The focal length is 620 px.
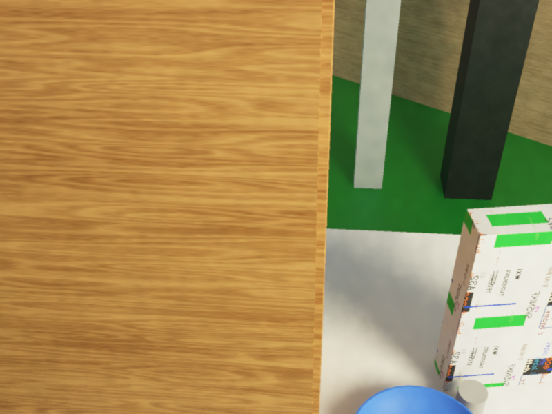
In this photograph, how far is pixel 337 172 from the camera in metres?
2.95

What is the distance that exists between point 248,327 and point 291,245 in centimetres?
11.5

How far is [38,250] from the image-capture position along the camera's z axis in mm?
564

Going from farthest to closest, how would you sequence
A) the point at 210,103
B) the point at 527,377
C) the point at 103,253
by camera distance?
the point at 527,377, the point at 103,253, the point at 210,103

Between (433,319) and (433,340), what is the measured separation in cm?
4.7

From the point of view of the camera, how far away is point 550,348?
90.0 cm

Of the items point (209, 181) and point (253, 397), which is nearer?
point (209, 181)

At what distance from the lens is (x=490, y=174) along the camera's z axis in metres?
2.67

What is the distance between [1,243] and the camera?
562mm

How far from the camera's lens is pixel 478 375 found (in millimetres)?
927

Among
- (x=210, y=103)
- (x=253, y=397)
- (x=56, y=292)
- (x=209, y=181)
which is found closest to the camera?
(x=210, y=103)

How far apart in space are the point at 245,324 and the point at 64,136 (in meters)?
0.24

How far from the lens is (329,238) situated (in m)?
1.23

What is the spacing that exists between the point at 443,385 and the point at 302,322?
450mm

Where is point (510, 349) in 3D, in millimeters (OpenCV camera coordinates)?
(337, 204, 894)

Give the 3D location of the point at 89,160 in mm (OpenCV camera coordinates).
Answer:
(-149, -37, 497)

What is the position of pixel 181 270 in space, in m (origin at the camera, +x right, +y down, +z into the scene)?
(-0.085, 0.057, 0.563)

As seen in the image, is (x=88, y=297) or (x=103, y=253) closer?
(x=103, y=253)

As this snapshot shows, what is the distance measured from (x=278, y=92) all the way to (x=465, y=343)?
0.58 m

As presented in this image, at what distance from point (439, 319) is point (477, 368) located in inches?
5.87

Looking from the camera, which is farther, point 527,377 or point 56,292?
point 527,377

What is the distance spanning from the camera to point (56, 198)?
1.719 ft

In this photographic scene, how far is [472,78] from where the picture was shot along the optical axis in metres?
2.41
